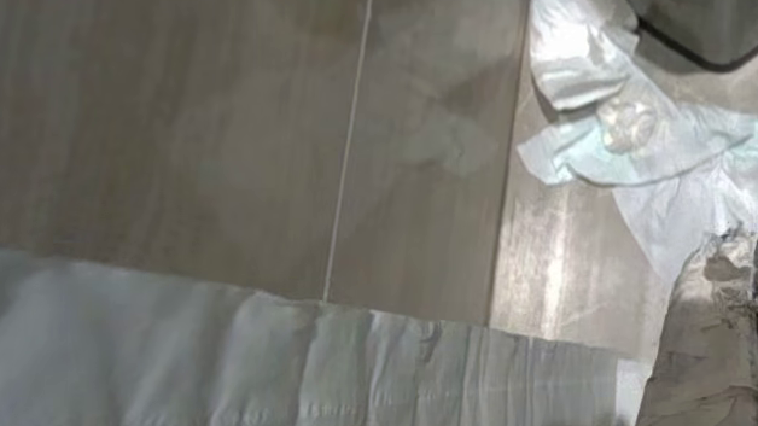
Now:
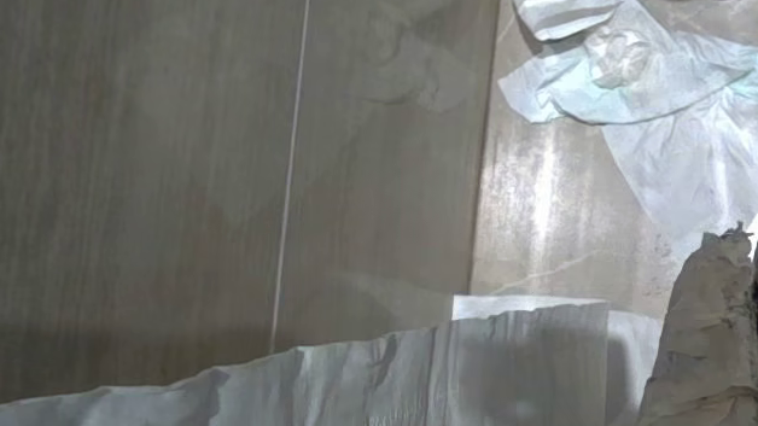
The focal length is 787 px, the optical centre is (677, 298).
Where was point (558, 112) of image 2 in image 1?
[572, 175]
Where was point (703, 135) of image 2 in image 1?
[705, 195]
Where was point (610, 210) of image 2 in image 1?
[619, 265]
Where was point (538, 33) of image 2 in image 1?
[555, 103]
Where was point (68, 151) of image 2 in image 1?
[170, 171]
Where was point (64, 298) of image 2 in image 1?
hidden
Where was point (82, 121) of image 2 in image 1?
[183, 148]
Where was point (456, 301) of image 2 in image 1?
hidden
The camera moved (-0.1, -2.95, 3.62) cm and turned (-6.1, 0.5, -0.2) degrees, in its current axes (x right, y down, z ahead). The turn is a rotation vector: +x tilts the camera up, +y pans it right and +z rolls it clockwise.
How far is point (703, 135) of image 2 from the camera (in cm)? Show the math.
Same point in image 1: (705, 195)
Lens distortion: small
With the camera's turn undone = (705, 195) rotated by (6.1, -0.5, 0.2) degrees = (699, 108)
Parallax in y = 108 - 135 = -27 px
Pixels from centre = 108 - 298 = -190 px
Depth = (focal length · move down - pixels from centre · move ahead) / parallax = (787 · (-2.95) - (-190) · 3.62) / (-27) = (-2321.65 - (-687.8)) / (-27) = -1633.85 / (-27) = 60.5 cm
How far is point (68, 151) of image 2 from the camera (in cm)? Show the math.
Same point in image 1: (170, 171)
Lens distortion: too large to triangulate
Estimated depth ≈ 22.0 cm
